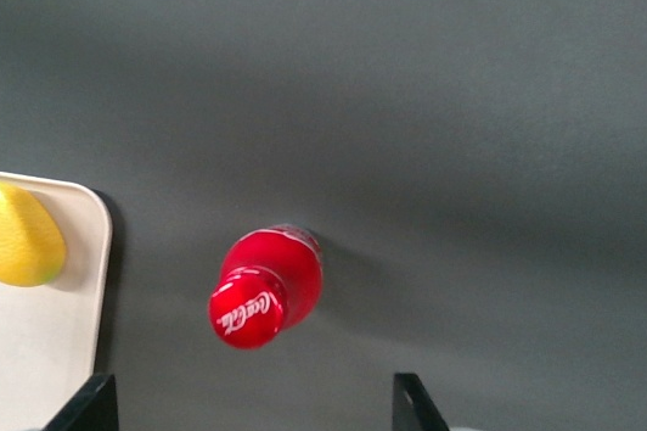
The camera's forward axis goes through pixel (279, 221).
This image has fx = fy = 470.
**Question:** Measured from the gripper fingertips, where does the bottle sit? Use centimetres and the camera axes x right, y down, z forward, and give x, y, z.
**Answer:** (0.6, -3.0, 1.1)

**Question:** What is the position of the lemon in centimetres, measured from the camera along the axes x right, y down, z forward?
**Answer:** (-18.1, 1.0, 31.3)

